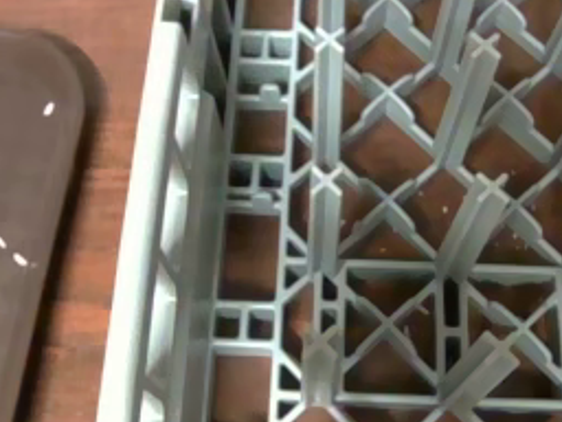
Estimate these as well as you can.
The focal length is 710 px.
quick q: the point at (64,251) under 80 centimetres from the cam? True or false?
True.

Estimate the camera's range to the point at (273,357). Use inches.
10.9 inches.

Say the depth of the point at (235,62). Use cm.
33.1 centimetres.

